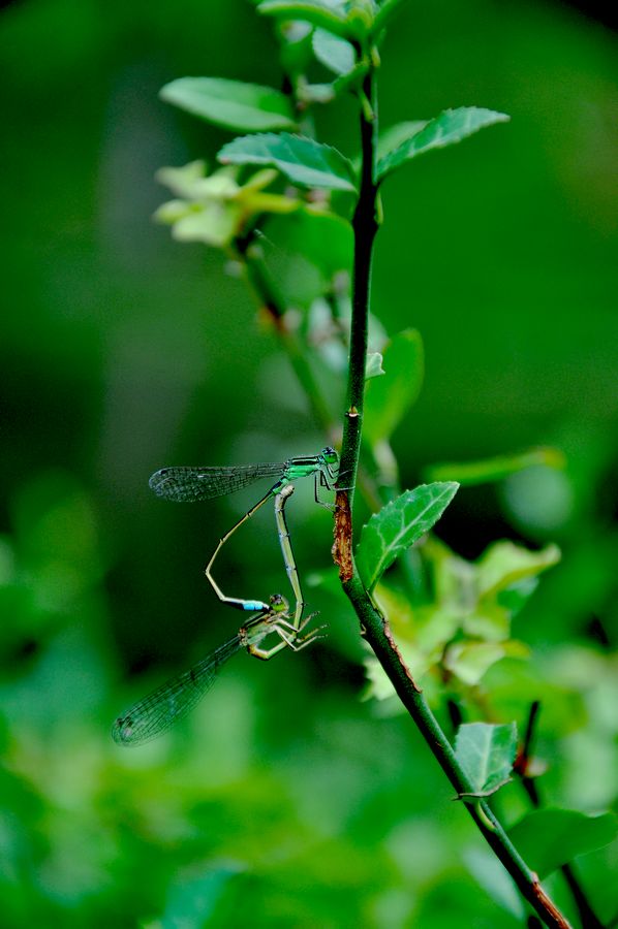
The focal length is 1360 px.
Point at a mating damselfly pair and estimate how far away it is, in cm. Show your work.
Location: (265, 616)
Edge pixels: (147, 740), (283, 461)
Span in the image = √((283 − 147)² + (740 − 461)²) = 310 px
Real span ≈ 3.5 cm
Distance from the camera = focal length × real span / span in the image = 1360 × 3.5 / 310 = 15.4 cm
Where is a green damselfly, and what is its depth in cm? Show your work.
Location: (211, 666)
Edge pixels: (132, 744), (298, 575)
Span in the image = √((298 − 132)² + (744 − 575)²) = 237 px
Real span ≈ 2.7 cm
Distance from the camera = focal length × real span / span in the image = 1360 × 2.7 / 237 = 15.5 cm
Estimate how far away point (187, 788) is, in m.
0.145
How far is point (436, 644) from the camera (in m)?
0.111
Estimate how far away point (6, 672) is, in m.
0.151
